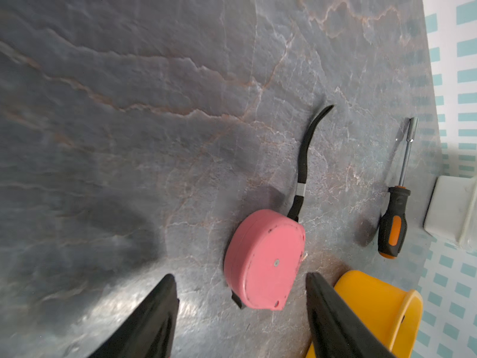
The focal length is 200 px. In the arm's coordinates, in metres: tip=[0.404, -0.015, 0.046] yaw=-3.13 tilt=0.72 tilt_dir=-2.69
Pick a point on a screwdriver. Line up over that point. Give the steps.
Screwdriver: pixel (392, 221)
Where the gripper would land: (205, 254)
Gap right in the picture ≈ 0.279 m
Gap up in the picture ≈ -0.048 m (as if seen from straight overhead; perspective puts the point's pixel above the landing spot)
Picture right, in the arm's axes = (cos(yaw), sin(yaw)) = (cos(-3.13), sin(-3.13)) = (-1.000, -0.012)
Picture up, in the arm's axes = (-sin(yaw), cos(yaw)) = (0.012, -1.000)
Move = gap right * picture right + gap up * picture up = 0.279 * (-1.000, -0.012) + (-0.048) * (0.012, -1.000) = (-0.280, 0.045) m
Target = tip + move = (0.404, -0.015) + (-0.280, 0.045) = (0.124, 0.030) m
Distance to move = sqrt((-0.280)^2 + 0.045^2) = 0.284 m
Lined up before moving (within 0.02 m)? 0.284 >= 0.02, so no
